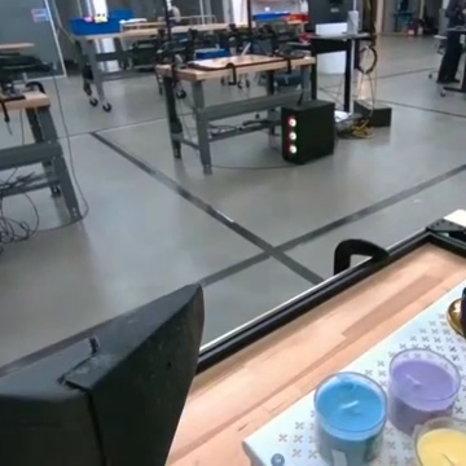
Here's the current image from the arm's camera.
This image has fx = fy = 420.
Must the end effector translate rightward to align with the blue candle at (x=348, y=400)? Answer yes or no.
yes
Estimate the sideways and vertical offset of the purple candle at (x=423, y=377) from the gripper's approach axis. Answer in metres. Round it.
right by 0.09 metres; down by 0.15 metres
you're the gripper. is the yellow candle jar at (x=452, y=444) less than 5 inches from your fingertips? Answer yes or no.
no
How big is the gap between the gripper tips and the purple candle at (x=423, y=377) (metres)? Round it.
0.24 metres
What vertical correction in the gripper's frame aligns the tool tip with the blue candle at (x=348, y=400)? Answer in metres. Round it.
down by 0.16 metres
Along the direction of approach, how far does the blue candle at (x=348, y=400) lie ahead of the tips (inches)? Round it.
6 inches
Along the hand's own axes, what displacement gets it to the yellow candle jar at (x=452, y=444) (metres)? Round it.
right by 0.09 metres; down by 0.16 metres; forward by 0.11 metres
